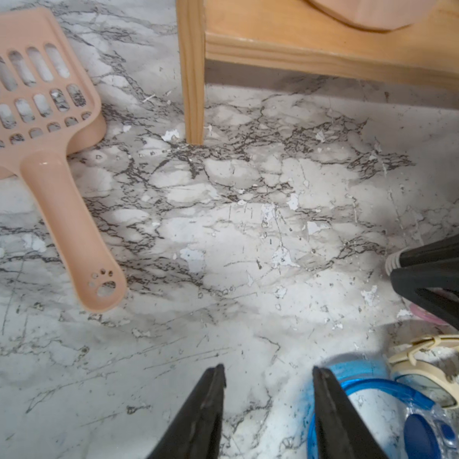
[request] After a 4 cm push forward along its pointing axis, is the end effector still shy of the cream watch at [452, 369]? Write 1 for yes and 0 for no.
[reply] 1
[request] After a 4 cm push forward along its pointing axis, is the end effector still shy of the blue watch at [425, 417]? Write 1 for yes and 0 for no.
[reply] 0
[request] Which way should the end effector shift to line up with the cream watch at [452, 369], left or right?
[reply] right
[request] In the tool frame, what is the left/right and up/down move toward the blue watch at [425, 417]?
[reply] 8.8 cm right, 6.1 cm down
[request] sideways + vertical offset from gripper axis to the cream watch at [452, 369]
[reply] 12.8 cm right, 7.1 cm down
